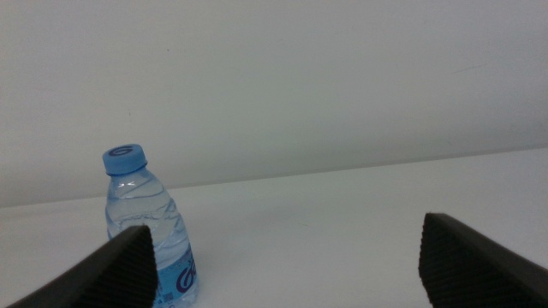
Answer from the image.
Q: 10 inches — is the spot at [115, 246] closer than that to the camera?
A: Yes.
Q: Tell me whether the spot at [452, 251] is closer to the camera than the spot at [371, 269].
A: Yes.
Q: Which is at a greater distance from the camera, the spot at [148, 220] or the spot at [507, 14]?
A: spot at [507, 14]
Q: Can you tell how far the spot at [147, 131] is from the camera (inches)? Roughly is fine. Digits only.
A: 25
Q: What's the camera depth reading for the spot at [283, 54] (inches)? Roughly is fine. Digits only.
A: 23
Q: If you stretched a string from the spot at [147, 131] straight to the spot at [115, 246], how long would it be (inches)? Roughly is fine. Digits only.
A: 22
